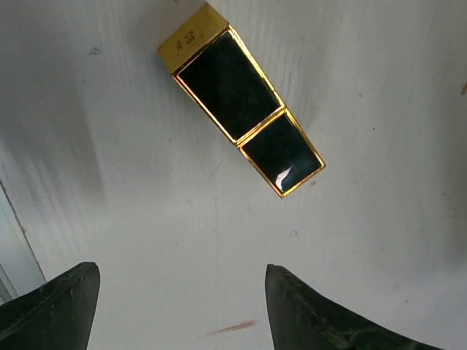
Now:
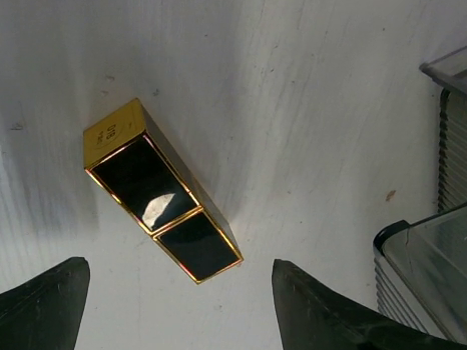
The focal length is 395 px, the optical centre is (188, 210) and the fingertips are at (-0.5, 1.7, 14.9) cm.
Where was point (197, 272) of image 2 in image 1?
[281, 184]
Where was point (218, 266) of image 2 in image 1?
[302, 175]
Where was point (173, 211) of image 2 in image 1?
[257, 114]
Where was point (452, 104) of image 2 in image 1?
out of view
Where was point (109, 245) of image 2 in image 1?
[186, 175]
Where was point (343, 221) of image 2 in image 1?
[416, 124]
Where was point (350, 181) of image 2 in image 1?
[423, 75]
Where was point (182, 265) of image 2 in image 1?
[266, 177]
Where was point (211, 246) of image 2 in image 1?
[294, 152]
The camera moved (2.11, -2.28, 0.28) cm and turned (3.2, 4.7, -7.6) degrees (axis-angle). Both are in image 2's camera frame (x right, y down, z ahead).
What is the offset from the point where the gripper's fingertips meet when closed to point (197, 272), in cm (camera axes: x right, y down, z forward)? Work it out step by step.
In image 1: (281, 184)
Lens distortion: small
Without the rotation = (281, 184) rotated by (-3.2, -4.7, 7.6) degrees = (248, 216)
Disparity in y = 216 - 272 = -56 px
Pixels from centre = 216 - 210 = 6 px
Depth = (focal length × move down - pixels from centre × move ahead) / disparity = (395 × (-2.28) - 6 × 0.28) / (-56) = (-900.6 - 1.68) / (-56) = -902.28 / (-56) = 16.1 cm
Right of the camera = (x - centre x) × depth / focal length = (197 - 188) × 16.1 / 395 = 0.4 cm
Down from the camera = (y - centre y) × depth / focal length = (272 - 210) × 16.1 / 395 = 2.5 cm
From the fingertips = (right, down, depth) - fingertips = (0.4, 2.5, 16.1) - (-0.5, 1.7, 14.9) = (0.9, 0.8, 1.2) cm
If I closed now, would that point be between the fingertips? maybe
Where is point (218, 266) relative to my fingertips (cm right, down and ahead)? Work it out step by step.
In image 1: (302, 175)
Lens distortion: small
Without the rotation = (302, 175) rotated by (-3.2, -4.7, 7.6) degrees = (270, 210)
Disparity in y = 210 - 266 = -56 px
Pixels from centre = 210 - 210 = 0 px
Depth = (focal length × move down - pixels from centre × move ahead) / disparity = (395 × (-2.28) - 0 × 0.28) / (-56) = (-900.6 - 0) / (-56) = -900.6 / (-56) = 16.1 cm
Right of the camera = (x - centre x) × depth / focal length = (218 - 188) × 16.1 / 395 = 1.2 cm
Down from the camera = (y - centre y) × depth / focal length = (266 - 210) × 16.1 / 395 = 2.3 cm
From the fingertips = (right, down, depth) - fingertips = (1.2, 2.3, 16.1) - (-0.5, 1.7, 14.9) = (1.7, 0.6, 1.2) cm
If I closed now, would that point be between the fingertips? maybe
